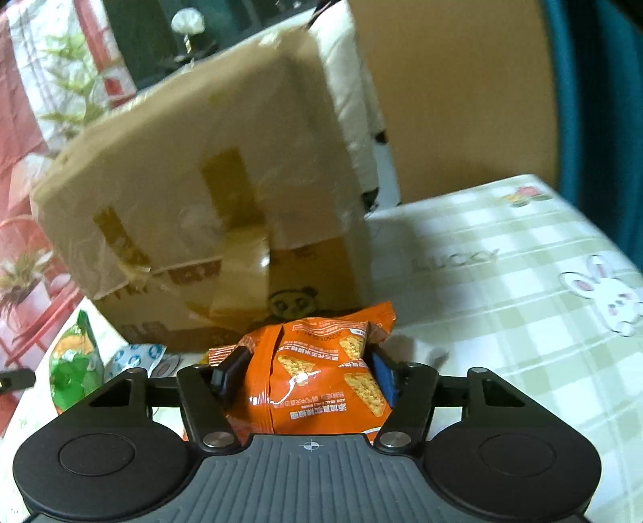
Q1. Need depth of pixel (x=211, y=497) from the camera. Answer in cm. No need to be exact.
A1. Its depth is about 4 cm.

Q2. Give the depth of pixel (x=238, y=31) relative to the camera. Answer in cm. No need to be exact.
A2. It's roughly 108 cm from the lens.

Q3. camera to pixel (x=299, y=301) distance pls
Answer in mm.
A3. It's roughly 219 mm from the lens.

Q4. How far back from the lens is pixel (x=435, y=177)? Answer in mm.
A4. Its depth is about 483 mm.

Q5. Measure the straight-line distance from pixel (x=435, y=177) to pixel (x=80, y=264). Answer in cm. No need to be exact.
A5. Estimated: 54 cm.

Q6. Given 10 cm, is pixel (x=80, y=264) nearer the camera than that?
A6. no

